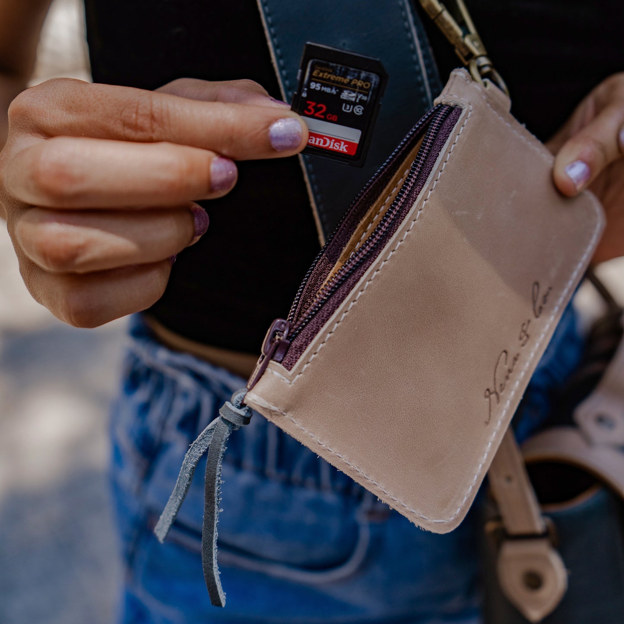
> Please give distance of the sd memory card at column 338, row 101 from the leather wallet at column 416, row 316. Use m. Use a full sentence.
The distance of the sd memory card at column 338, row 101 from the leather wallet at column 416, row 316 is about 0.065 meters.
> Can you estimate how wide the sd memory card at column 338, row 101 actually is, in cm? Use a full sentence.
For the sd memory card at column 338, row 101, the width is 2.5 centimeters.
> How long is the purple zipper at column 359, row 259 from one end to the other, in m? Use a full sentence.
In the real world, the longest dimension of the purple zipper at column 359, row 259 is about 0.096 meters.
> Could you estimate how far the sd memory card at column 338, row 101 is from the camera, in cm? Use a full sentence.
Looking through the camera, the sd memory card at column 338, row 101 is about 20.4 centimeters away.
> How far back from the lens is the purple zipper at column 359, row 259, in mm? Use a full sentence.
The purple zipper at column 359, row 259 appears at a camera distance of 198 millimeters.
